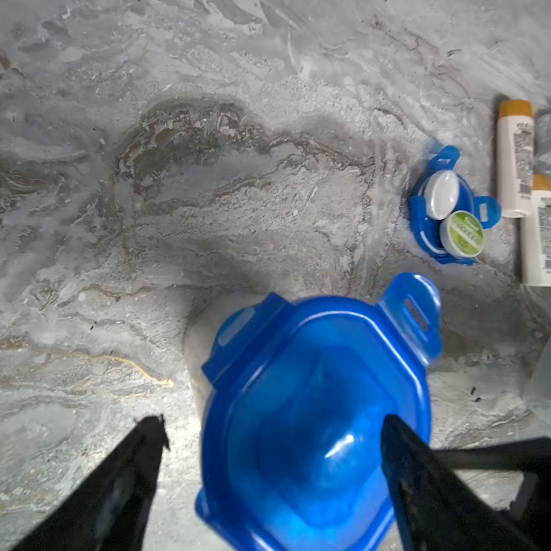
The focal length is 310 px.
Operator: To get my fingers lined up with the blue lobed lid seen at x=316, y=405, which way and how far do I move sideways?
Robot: Right: 1.5 cm
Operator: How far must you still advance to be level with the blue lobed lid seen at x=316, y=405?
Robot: 1.0 cm
